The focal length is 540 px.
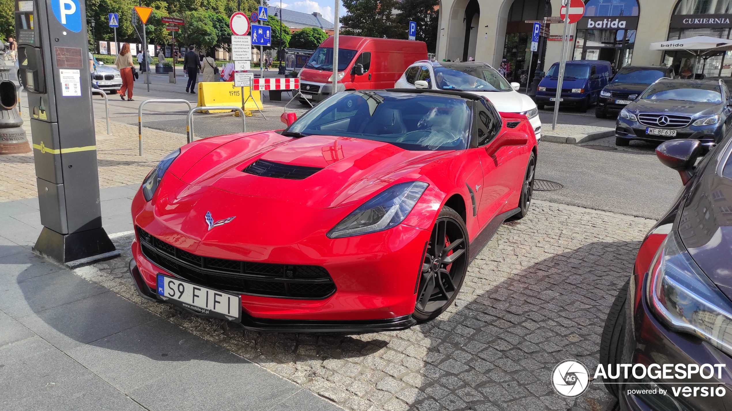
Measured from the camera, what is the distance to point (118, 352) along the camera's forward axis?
2.88 metres

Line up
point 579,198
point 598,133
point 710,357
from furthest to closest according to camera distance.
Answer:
point 598,133 → point 579,198 → point 710,357

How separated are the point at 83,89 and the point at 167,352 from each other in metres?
2.18

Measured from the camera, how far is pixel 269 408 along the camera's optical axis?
2.46 metres

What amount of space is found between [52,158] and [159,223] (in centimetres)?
149

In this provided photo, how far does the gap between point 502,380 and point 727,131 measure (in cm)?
185

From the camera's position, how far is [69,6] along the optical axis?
12.2ft

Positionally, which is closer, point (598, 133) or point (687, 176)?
point (687, 176)

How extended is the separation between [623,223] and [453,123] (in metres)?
2.99

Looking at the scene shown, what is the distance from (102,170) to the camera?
741cm

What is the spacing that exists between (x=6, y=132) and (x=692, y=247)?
924cm

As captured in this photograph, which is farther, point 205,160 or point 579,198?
point 579,198

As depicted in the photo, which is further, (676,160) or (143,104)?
(143,104)

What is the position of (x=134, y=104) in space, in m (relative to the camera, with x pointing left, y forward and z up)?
(7.23, 16.80, 3.16)

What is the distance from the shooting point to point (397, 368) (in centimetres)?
285

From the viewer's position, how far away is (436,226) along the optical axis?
309 centimetres

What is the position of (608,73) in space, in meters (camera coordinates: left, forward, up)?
(-9.69, 21.52, 5.29)

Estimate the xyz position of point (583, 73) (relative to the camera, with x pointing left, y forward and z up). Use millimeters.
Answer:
(-8182, 20266, 4961)

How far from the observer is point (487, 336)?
322 cm

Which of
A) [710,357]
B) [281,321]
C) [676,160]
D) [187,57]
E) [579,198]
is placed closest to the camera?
[710,357]

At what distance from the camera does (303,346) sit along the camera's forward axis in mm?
3035

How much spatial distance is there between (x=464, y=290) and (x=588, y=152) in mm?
8492

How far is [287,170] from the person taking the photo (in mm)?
3207
